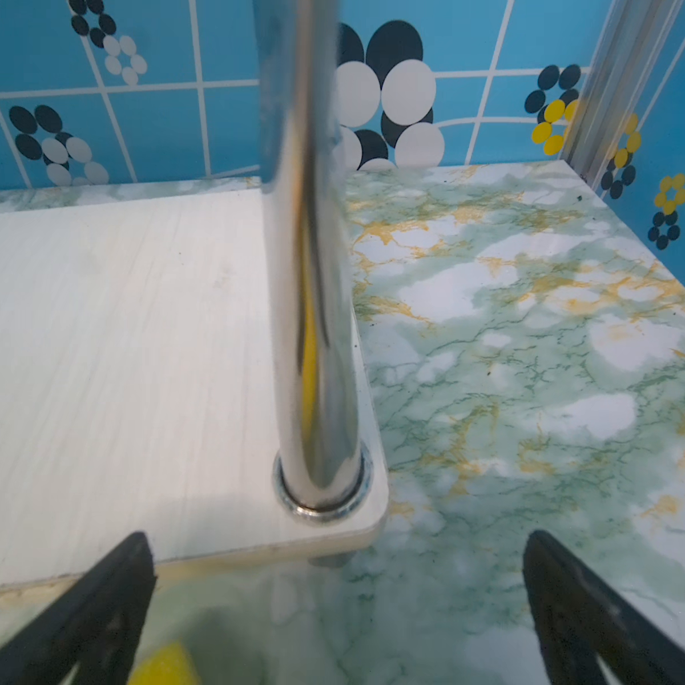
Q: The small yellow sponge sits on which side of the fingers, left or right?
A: Left
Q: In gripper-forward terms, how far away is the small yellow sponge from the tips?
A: 0.007 metres
